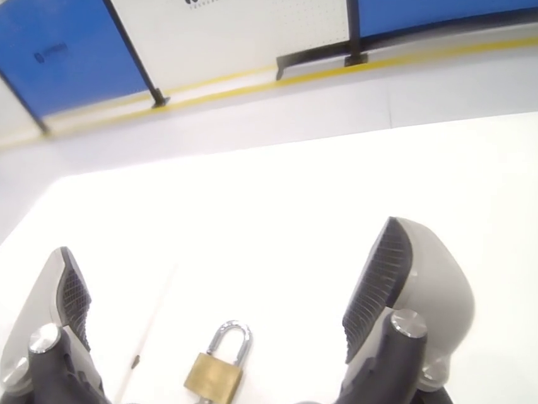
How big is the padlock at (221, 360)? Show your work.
Physical span ~ 7.5 cm
Endpoints: (205, 399), (238, 321)
Span in the image = sqrt((238 - 205)**2 + (399 - 321)**2) = 85 px
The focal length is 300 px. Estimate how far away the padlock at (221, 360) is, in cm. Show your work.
Distance = focal length * physical span / span in the image = 300 * 7.5 / 85 = 26.5 cm
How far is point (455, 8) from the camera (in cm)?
145.8
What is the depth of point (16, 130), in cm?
290.7
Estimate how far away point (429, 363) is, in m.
0.078
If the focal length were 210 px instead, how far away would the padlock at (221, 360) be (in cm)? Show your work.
Distance = focal length * physical span / span in the image = 210 * 7.5 / 85 = 18.5 cm
